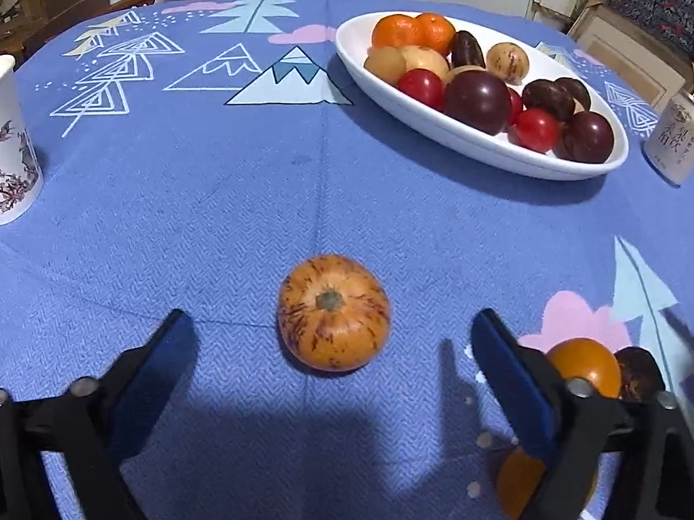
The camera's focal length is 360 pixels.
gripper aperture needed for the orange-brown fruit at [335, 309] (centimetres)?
3.8 centimetres
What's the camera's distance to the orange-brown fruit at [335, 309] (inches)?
4.3 inches
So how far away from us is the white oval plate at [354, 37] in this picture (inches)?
10.6 inches
